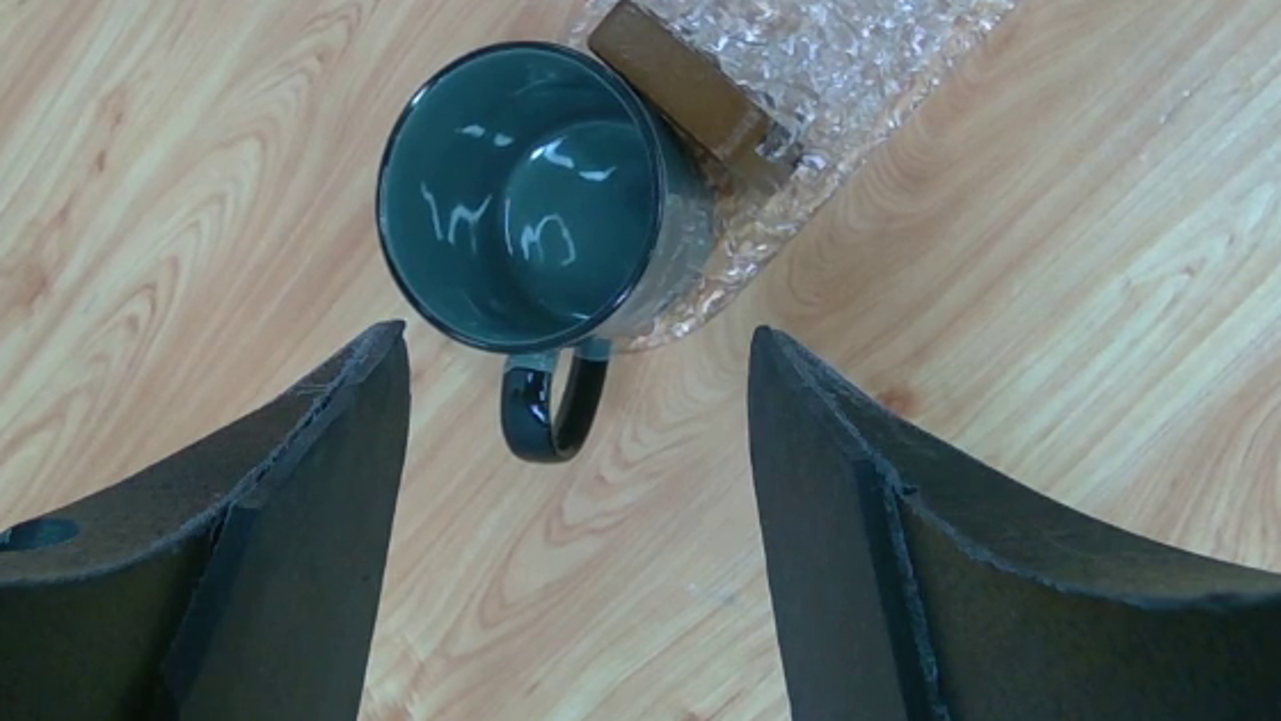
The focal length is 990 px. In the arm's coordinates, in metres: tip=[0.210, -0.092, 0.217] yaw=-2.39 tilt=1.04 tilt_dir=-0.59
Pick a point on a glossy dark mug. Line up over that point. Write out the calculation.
Glossy dark mug: pixel (543, 193)
Spot straight below the gripper: (798, 338)
Offset right in the image ≈ -0.090 m
Offset up in the image ≈ 0.053 m
Image right, in the arm's axes = (cos(yaw), sin(yaw)) = (cos(-2.39), sin(-2.39)) = (-0.731, -0.683)
Image up, in the arm's axes = (-sin(yaw), cos(yaw)) = (0.683, -0.731)
Move = offset right × image right + offset up × image up = -0.090 × (-0.731, -0.683) + 0.053 × (0.683, -0.731) = (0.102, 0.023) m
Goal = tip + move = (0.210, -0.092) + (0.102, 0.023) = (0.312, -0.069) m
Length of the move = √(0.102² + 0.023²) = 0.105 m
Lined up to begin with (within 0.02 m)? 0.105 ≥ 0.02, so no
